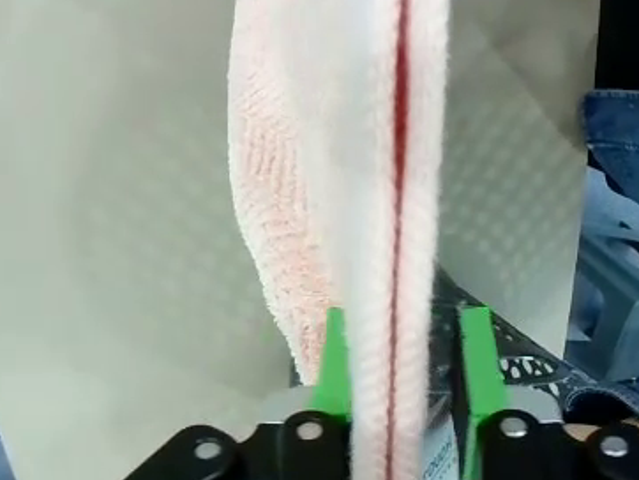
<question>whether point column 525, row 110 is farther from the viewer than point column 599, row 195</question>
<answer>No</answer>
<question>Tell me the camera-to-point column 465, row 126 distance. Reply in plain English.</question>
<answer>That's 54.7 centimeters.</answer>
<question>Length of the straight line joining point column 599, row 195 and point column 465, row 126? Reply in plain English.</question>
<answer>Somewhere around 126.3 centimeters.</answer>
